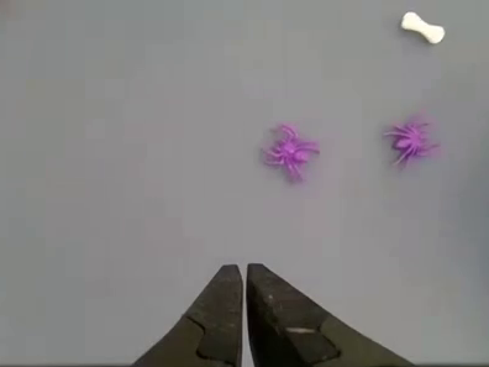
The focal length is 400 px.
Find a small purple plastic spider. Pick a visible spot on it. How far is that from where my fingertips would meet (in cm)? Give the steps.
Where the fingertips would meet: at (241, 290), depth ≈ 10.9 cm
Small purple plastic spider: at (287, 155), depth ≈ 21.6 cm
Ahead = object depth − fingertip depth = 21.6 − 10.9 = 10.7 cm
Right of the fingertips ≈ 3.5 cm
Down from the fingertips ≈ -5.5 cm
Distance = √(ahead² + right² + down²) = √(10.7² + 3.5² + (-5.5)²) = 12.5 cm
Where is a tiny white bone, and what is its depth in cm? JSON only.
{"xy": [414, 24], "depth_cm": 22.5}
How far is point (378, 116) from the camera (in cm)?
22.6
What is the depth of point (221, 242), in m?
0.211
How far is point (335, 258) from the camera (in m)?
0.221
